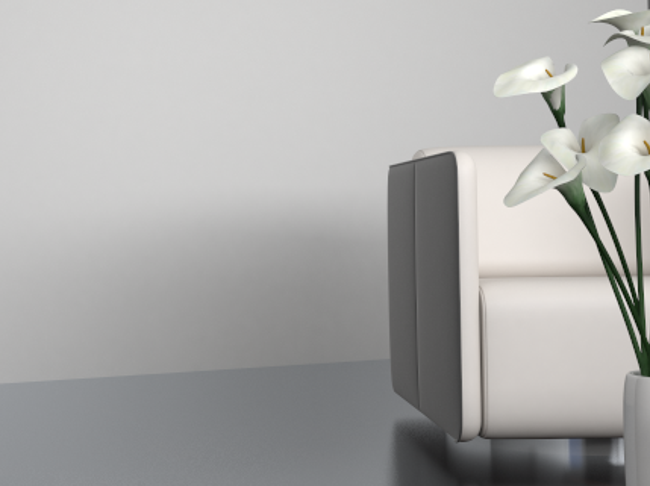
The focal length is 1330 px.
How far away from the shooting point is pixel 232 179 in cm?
463

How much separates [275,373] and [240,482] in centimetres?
185

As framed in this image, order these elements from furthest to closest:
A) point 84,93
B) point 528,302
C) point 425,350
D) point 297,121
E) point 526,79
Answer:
point 297,121
point 84,93
point 425,350
point 528,302
point 526,79

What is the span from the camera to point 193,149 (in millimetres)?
4556

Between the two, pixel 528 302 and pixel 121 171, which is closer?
pixel 528 302

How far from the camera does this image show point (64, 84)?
14.1 ft

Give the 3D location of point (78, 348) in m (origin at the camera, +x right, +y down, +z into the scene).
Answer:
(-0.81, 0.35, 4.35)

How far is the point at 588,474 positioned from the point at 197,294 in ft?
6.72

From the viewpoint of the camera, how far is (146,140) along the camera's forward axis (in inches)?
176

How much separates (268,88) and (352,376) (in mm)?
1054

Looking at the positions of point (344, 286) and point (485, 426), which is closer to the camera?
point (485, 426)

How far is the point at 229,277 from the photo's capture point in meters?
4.63

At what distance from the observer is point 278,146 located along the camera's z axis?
4727 millimetres

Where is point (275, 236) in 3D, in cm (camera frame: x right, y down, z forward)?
(-18, -2, 472)

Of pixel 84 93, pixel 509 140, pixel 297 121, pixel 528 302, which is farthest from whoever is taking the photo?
pixel 509 140

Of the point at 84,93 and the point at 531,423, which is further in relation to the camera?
the point at 84,93

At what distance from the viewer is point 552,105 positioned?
175cm

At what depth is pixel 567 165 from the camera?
5.52 feet

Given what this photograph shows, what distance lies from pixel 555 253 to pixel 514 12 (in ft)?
6.78

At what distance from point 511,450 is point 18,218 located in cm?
190

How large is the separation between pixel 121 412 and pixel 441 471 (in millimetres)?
1117

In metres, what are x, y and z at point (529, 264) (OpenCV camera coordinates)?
(0.50, 0.05, 3.40)

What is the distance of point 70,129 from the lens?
14.2 feet
